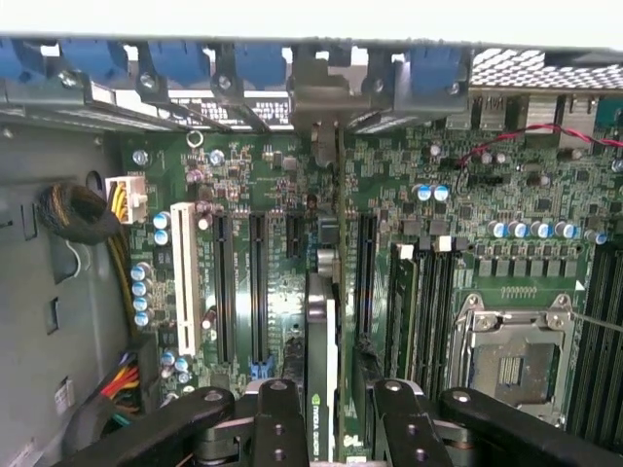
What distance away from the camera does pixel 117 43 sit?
90 mm

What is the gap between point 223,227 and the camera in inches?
8.39

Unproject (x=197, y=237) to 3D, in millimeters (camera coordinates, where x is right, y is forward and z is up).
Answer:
(-64, 218, 0)

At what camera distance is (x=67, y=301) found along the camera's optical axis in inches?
6.88

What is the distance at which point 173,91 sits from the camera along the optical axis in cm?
10.2

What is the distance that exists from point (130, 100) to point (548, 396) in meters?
0.285

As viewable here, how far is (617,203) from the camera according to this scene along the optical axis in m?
0.222

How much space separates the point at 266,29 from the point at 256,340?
7.71 inches

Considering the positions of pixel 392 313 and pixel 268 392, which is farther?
pixel 392 313

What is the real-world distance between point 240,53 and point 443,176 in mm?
158

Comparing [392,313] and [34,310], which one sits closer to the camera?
[34,310]

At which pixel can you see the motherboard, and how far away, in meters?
[244,184], 0.214 meters

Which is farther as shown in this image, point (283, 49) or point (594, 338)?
point (594, 338)

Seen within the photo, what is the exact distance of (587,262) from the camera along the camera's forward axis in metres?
0.229

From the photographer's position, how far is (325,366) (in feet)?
0.481

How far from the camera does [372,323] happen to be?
230 millimetres

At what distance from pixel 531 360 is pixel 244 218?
19.8 centimetres

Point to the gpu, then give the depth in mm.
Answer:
(321,361), 146 mm

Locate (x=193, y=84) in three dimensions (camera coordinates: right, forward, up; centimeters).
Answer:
(-3.0, 9.7, 3.9)
